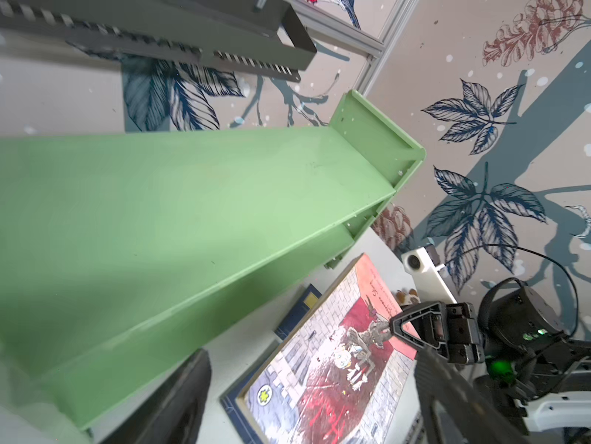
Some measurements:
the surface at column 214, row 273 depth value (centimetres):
22
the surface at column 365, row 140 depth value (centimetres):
49
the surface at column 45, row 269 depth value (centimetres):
18
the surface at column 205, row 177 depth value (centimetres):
29
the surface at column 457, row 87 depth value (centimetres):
62
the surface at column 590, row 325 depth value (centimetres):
54
